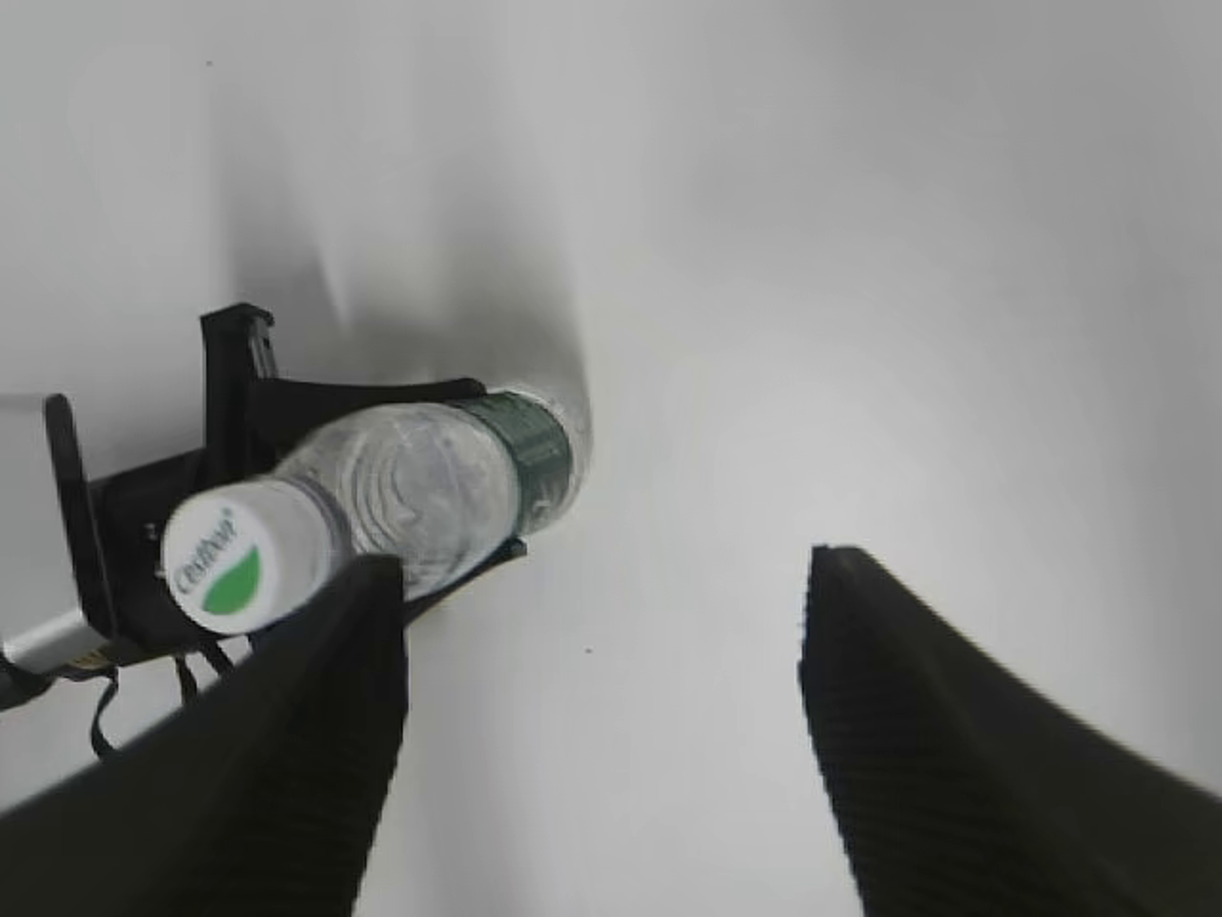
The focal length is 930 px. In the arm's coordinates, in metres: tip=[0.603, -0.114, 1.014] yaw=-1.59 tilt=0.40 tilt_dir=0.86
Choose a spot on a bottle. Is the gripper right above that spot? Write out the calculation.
Bottle: pixel (430, 486)
Spot straight below the gripper: (794, 386)
Gap right in the picture ≈ -0.087 m
Gap up in the picture ≈ -0.016 m
Picture right, in the arm's axes = (cos(yaw), sin(yaw)) = (cos(-1.59), sin(-1.59)) = (-0.019, -1.000)
Picture up, in the arm's axes = (-sin(yaw), cos(yaw)) = (1.000, -0.019)
Move = gap right × picture right + gap up × picture up = -0.087 × (-0.019, -1.000) + (-0.016) × (1.000, -0.019) = (-0.014, 0.087) m
Target = tip + move = (0.603, -0.114) + (-0.014, 0.087) = (0.589, -0.027) m
Length of the move = √((-0.014)² + 0.087²) = 0.088 m
Lined up (within 0.02 m)? 0.088 ≥ 0.02, so no
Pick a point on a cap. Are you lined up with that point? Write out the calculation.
Cap: pixel (249, 549)
Spot straight below the gripper: (794, 386)
Gap right in the picture ≈ -0.096 m
Gap up in the picture ≈ -0.015 m
Picture right, in the arm's axes = (cos(yaw), sin(yaw)) = (cos(-1.59), sin(-1.59)) = (-0.019, -1.000)
Picture up, in the arm's axes = (-sin(yaw), cos(yaw)) = (1.000, -0.019)
Move = gap right × picture right + gap up × picture up = -0.096 × (-0.019, -1.000) + (-0.015) × (1.000, -0.019) = (-0.013, 0.096) m
Target = tip + move = (0.603, -0.114) + (-0.013, 0.096) = (0.590, -0.018) m
Length of the move = √((-0.013)² + 0.096²) = 0.097 m
Lined up (within 0.02 m)? 0.097 ≥ 0.02, so no
